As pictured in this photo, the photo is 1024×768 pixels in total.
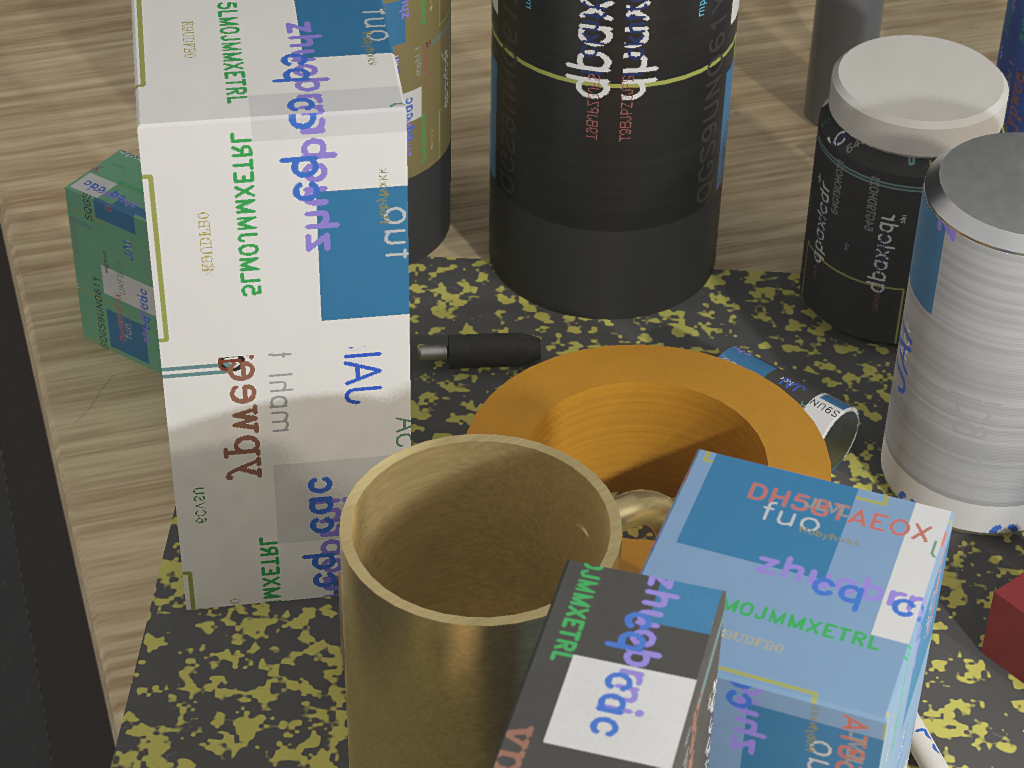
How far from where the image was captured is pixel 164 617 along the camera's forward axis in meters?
0.72

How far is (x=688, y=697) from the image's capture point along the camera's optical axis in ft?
1.56

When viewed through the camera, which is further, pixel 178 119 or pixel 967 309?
pixel 967 309

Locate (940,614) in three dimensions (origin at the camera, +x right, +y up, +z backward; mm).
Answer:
(138, -74, -730)

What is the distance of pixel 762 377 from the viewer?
0.75 meters

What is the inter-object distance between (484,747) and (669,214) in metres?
0.29

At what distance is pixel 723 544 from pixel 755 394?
192mm

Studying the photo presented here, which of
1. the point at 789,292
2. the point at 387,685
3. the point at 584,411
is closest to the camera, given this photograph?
the point at 387,685

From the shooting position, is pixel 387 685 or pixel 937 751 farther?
pixel 937 751

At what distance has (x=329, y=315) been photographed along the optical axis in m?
0.66

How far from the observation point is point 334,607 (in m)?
0.73

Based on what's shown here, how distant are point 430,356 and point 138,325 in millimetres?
105

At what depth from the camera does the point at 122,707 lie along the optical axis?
2.274 ft

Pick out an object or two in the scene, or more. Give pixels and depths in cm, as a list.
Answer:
- mug [466, 561]: 64.6 cm
- jar [884, 171]: 78.7 cm

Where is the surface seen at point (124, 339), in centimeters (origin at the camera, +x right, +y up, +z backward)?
(-13.9, 1.6, -81.9)

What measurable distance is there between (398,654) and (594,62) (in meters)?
0.28

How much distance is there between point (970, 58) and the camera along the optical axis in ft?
2.65

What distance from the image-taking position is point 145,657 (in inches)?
27.92
